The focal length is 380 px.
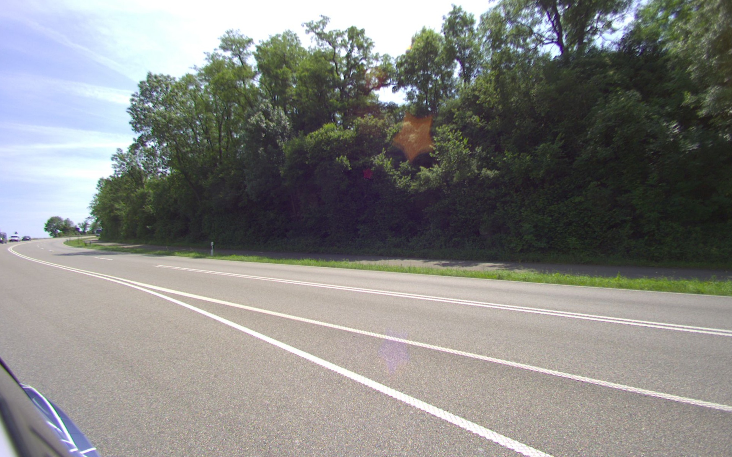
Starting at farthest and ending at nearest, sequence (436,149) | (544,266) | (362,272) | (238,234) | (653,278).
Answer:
(238,234), (436,149), (544,266), (362,272), (653,278)

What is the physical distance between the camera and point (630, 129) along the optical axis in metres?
15.4

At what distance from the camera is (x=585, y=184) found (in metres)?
17.8

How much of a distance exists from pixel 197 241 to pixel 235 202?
11469 mm

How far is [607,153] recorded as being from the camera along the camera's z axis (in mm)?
16534

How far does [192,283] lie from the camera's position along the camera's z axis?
1172 centimetres

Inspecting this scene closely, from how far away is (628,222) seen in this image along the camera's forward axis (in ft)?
53.2

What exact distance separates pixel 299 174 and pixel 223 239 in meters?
15.9

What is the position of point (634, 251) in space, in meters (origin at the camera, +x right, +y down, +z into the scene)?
(11.06, 0.93, 15.89)

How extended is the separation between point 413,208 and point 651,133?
13631 mm

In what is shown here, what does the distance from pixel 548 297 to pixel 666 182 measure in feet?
40.5

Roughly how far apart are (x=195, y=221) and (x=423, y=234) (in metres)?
32.4

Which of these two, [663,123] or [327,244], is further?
[327,244]

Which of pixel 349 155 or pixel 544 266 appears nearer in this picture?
pixel 544 266

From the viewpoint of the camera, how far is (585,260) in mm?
16603

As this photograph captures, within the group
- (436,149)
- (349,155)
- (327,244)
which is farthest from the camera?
(327,244)

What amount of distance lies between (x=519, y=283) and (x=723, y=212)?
42.3ft

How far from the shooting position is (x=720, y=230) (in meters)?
15.0

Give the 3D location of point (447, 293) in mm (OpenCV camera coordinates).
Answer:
(1924, 1477, 9018)

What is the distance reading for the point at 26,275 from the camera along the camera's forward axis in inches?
598

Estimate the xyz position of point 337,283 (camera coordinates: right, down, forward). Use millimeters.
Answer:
(-847, 1582, 11264)

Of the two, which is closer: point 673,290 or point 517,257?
point 673,290

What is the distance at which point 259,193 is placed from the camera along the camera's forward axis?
30.6 metres
